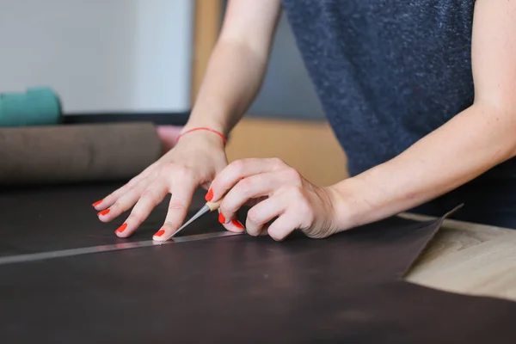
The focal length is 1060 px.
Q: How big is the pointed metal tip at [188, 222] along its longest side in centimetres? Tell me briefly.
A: Somewhere around 7 cm.
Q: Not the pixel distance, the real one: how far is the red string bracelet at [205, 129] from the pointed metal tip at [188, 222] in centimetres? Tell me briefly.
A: Around 19 cm.
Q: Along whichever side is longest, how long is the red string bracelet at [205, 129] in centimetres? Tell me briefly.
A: 5 cm end to end.
